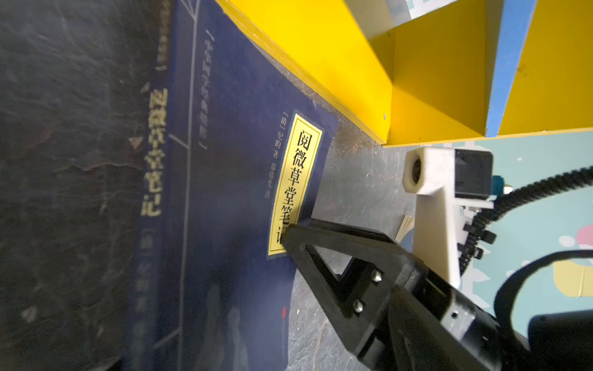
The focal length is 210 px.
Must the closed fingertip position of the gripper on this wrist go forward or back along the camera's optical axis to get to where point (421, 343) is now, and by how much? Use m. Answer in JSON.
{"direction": "back", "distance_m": 0.020}

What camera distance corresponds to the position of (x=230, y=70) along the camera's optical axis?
129mm

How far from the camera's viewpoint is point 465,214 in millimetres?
145

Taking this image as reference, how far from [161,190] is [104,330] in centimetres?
5.8

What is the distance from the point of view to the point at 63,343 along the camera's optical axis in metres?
0.08

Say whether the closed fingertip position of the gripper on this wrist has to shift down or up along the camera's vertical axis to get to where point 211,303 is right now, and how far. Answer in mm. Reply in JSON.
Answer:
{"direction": "down", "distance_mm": 18}

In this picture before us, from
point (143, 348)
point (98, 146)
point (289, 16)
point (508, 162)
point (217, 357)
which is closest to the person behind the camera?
point (143, 348)

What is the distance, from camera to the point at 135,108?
94 mm

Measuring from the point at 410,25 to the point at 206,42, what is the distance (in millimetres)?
371

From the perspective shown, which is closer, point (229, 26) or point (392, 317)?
point (392, 317)

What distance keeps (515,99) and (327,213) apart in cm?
26.8

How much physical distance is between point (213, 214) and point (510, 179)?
68.8cm

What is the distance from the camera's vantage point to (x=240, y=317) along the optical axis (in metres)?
0.14

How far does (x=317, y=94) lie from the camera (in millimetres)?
204

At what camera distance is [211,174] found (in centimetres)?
12.1

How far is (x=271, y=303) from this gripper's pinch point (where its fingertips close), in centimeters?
8.0

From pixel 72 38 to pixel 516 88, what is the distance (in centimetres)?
40.0

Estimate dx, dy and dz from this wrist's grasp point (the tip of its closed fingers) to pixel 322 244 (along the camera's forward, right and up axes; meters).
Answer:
(0.049, 0.016, 0.009)

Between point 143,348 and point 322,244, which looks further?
point 322,244

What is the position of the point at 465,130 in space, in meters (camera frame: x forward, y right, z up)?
(0.280, 0.224, 0.062)

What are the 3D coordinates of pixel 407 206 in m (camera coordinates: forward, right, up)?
(0.494, 0.256, -0.062)

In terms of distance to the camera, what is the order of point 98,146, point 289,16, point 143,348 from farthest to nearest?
point 289,16, point 98,146, point 143,348

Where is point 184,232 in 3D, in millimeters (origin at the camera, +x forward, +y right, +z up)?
(111, -62, -27)

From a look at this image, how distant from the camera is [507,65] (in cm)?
14.1

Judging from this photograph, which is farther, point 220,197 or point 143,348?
point 220,197

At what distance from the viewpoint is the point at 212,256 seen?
123 mm

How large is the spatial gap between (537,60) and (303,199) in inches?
12.78
